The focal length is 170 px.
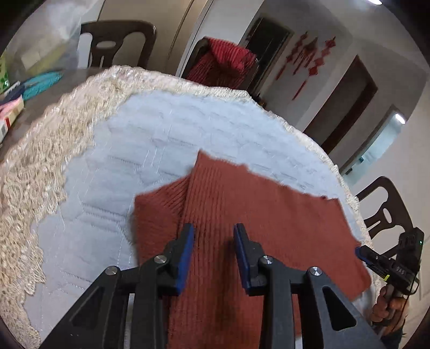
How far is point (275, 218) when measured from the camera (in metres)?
0.173

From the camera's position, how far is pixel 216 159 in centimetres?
20.4

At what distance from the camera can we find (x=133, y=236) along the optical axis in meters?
0.114

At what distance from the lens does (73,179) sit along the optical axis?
0.116 metres

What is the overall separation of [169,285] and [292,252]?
0.460 feet

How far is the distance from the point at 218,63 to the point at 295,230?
89.5 centimetres

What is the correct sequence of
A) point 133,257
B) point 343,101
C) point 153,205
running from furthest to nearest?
point 343,101, point 153,205, point 133,257

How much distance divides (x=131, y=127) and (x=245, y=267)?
207mm

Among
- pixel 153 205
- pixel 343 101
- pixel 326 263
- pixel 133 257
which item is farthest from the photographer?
pixel 343 101

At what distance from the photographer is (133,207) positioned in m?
0.130

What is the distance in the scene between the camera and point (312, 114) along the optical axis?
196.8 centimetres

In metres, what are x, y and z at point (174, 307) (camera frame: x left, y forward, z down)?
(0.026, 0.080, 0.085)

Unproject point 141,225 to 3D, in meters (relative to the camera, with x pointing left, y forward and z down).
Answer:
(0.056, 0.115, 0.039)

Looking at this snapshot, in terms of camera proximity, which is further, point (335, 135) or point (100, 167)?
point (335, 135)

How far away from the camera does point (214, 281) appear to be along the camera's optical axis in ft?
0.338

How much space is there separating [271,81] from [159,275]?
3617 millimetres

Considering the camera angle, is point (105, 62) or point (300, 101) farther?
point (300, 101)

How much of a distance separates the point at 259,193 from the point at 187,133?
0.130 m

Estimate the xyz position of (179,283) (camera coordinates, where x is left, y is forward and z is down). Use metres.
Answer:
(0.017, 0.064, 0.051)

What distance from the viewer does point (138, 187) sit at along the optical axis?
0.145 m

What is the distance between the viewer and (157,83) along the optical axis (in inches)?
13.26

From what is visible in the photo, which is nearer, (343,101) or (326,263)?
(326,263)

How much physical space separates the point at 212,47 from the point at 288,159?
0.819m
